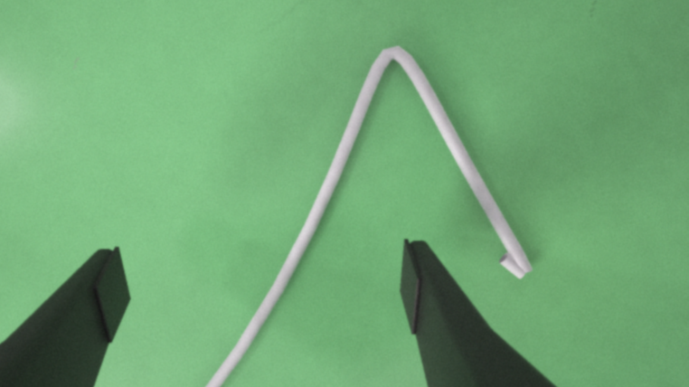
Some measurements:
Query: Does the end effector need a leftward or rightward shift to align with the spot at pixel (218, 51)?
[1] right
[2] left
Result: 2
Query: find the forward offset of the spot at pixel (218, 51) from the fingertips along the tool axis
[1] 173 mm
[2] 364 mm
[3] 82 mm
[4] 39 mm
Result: 4
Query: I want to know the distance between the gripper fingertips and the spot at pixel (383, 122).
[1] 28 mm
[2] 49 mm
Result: 2
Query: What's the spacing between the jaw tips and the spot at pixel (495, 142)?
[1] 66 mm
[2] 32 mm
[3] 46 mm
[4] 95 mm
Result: 1
